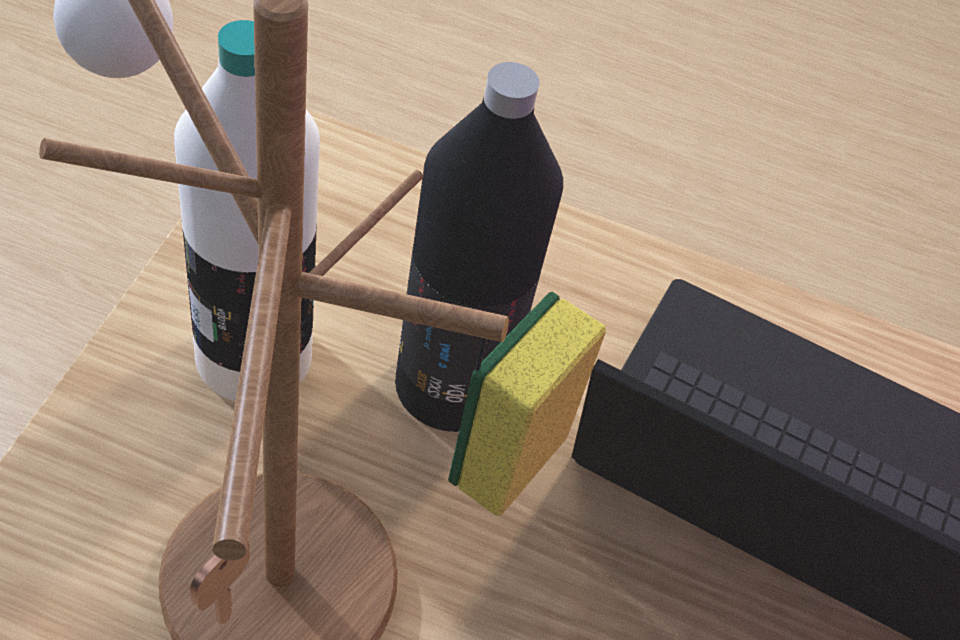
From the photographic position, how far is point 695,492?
0.823 m

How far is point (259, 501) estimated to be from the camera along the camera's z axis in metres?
0.837

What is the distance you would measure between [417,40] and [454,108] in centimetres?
20.0

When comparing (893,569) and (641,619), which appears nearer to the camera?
(893,569)

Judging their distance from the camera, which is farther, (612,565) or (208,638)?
(612,565)

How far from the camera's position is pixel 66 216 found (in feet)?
6.611

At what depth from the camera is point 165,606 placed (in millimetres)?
783

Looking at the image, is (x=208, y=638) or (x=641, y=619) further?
(x=641, y=619)

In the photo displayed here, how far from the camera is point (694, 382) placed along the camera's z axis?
949 mm

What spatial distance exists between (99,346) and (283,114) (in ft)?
1.660

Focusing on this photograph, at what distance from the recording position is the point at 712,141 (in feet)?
7.664

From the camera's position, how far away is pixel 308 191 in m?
0.752

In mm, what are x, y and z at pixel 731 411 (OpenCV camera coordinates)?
(195, 71, 937)

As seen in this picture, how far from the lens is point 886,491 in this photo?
91.2 cm

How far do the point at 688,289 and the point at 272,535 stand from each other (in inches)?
16.98

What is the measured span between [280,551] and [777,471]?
31.0 centimetres

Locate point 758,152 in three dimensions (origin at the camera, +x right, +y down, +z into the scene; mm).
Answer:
(539, -324, 2334)

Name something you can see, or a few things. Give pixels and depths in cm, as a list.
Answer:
- key (217, 585): 39.6 cm
- laptop (772, 485): 73.9 cm
